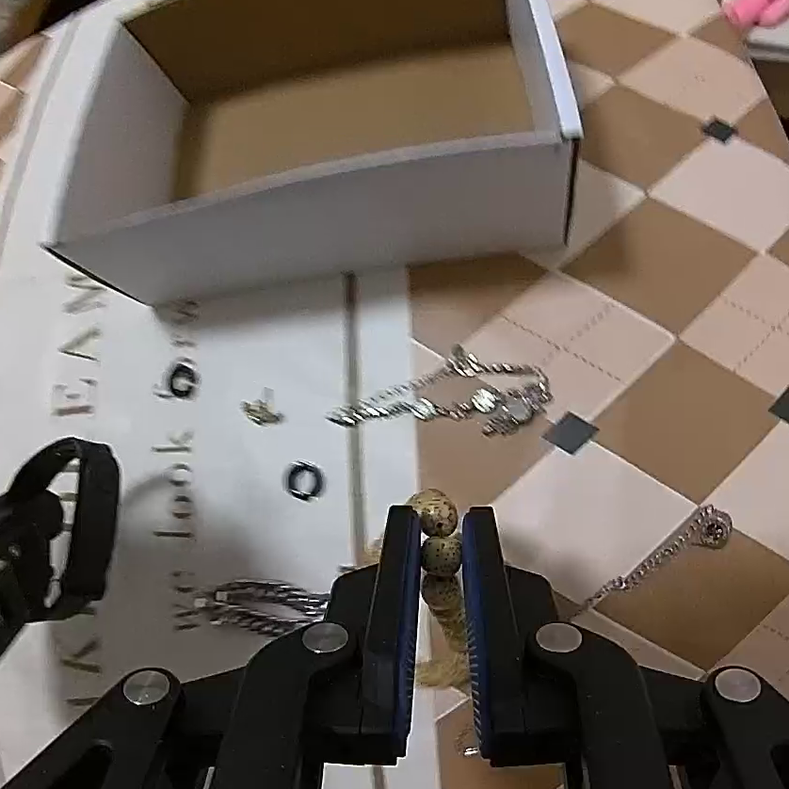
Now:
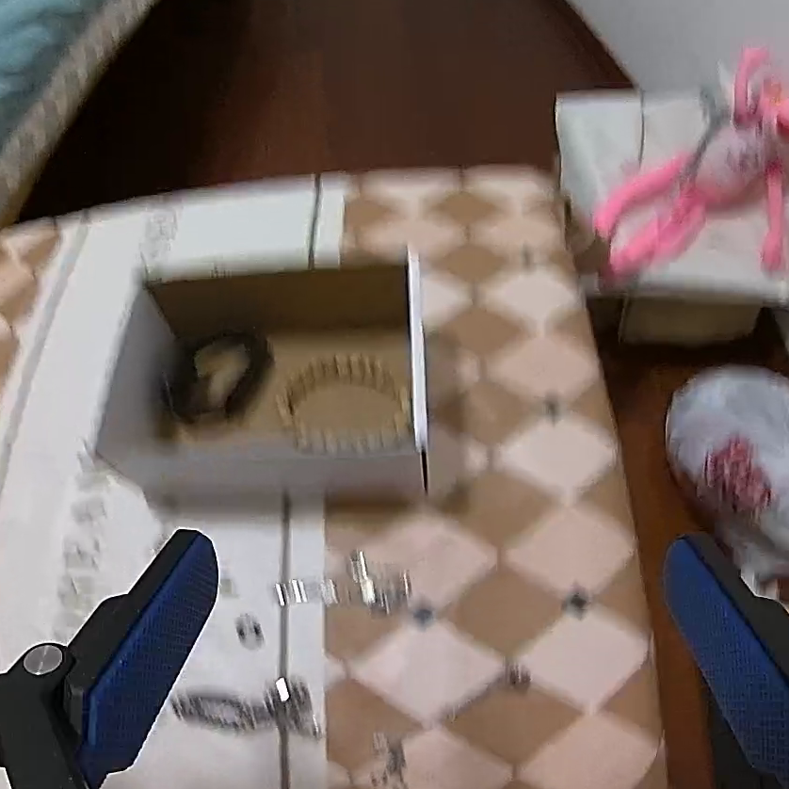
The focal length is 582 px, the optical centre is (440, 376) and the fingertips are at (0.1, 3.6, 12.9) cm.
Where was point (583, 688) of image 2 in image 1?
out of view
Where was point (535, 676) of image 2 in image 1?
[739, 520]
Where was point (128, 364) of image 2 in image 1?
[103, 120]
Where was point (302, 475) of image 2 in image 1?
[371, 242]
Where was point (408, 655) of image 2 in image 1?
[551, 493]
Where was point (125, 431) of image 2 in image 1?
[102, 204]
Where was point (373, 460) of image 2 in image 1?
[483, 166]
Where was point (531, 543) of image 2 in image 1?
[720, 310]
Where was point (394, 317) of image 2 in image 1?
[484, 24]
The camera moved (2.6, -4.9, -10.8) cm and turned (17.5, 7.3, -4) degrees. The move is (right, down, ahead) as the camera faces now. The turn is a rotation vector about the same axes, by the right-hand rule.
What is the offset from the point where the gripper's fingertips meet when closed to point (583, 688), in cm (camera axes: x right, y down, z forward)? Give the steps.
Same point in image 1: out of view, so can't triangulate
Depth ≈ 26.9 cm
Right of the camera ≈ 7.6 cm
Down from the camera ≈ 16.5 cm
From the fingertips = (right, down, depth) − fingertips = (7.6, 16.5, 26.9) − (0.1, 3.6, 12.9) = (7.5, 12.9, 14.0) cm
Is that point where the fingertips would close? no
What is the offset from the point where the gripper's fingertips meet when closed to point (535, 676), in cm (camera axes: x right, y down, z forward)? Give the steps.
Same point in image 1: (739, 520)
Lens distortion: too large to triangulate
Depth ≈ 27.4 cm
Right of the camera ≈ 5.0 cm
Down from the camera ≈ 15.8 cm
From the fingertips = (right, down, depth) − fingertips = (5.0, 15.8, 27.4) − (0.1, 3.6, 12.9) = (4.9, 12.2, 14.5) cm
Is that point where the fingertips would close? no
